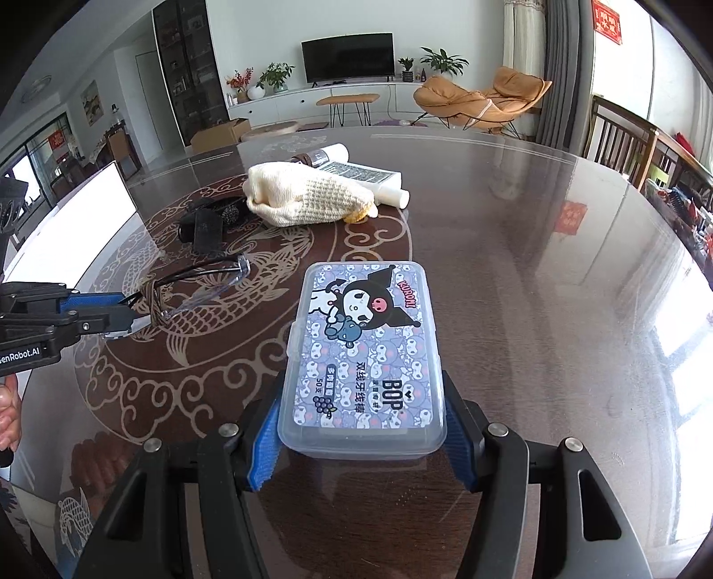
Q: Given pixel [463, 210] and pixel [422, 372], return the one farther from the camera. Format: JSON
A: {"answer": "pixel [463, 210]"}
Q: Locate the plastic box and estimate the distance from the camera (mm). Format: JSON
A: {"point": [362, 355], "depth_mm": 99}
